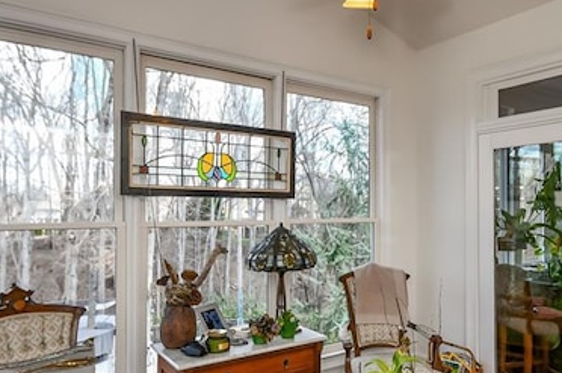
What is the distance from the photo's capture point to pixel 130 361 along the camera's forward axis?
2.76m

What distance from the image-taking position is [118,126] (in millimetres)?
2820

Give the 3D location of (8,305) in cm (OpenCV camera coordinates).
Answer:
(-125, 57, 231)

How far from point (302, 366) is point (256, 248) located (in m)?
0.78

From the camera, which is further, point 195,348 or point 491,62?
point 491,62

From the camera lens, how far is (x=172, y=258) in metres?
2.93

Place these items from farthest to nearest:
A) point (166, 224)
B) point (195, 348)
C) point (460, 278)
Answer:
point (460, 278), point (166, 224), point (195, 348)

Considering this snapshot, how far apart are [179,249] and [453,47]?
2.71 metres

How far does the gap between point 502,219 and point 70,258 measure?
291 centimetres

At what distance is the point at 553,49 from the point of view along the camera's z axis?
116 inches

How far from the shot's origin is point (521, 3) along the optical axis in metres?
3.09

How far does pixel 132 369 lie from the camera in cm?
276

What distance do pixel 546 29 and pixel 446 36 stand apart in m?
0.87

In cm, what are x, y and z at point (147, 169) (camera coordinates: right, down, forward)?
(-76, -9, 284)

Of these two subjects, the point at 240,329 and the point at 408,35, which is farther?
the point at 408,35

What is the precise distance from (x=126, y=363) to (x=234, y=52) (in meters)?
2.07

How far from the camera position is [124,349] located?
9.04ft

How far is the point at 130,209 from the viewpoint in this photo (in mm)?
2814

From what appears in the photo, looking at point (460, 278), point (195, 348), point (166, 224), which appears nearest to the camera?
point (195, 348)

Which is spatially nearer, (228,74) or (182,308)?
(182,308)

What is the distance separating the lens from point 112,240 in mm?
2800

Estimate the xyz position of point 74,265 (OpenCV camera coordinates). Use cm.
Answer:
(-112, 45, 271)

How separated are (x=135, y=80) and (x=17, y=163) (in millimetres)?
764
